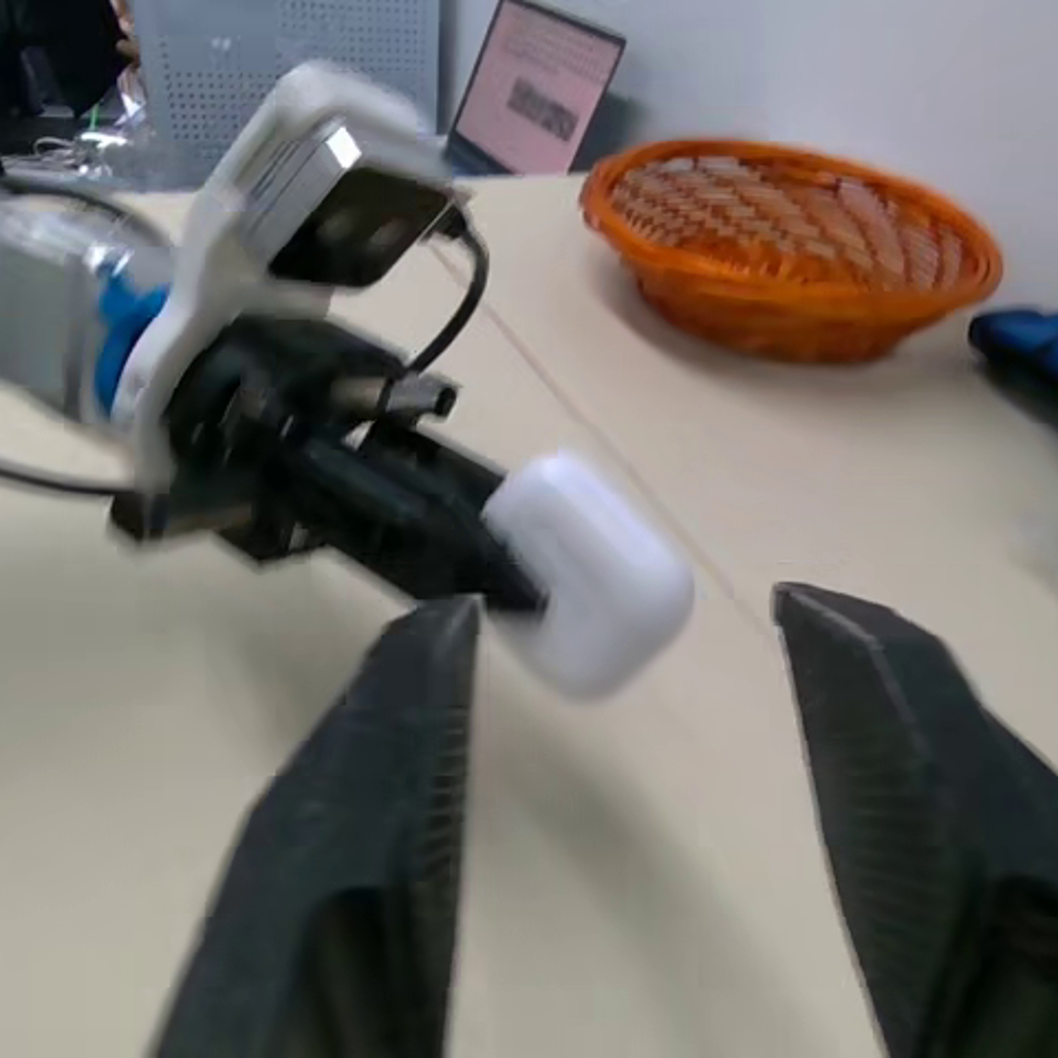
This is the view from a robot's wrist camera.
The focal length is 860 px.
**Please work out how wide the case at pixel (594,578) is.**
5.8 cm

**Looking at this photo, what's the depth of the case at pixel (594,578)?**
20.6 cm

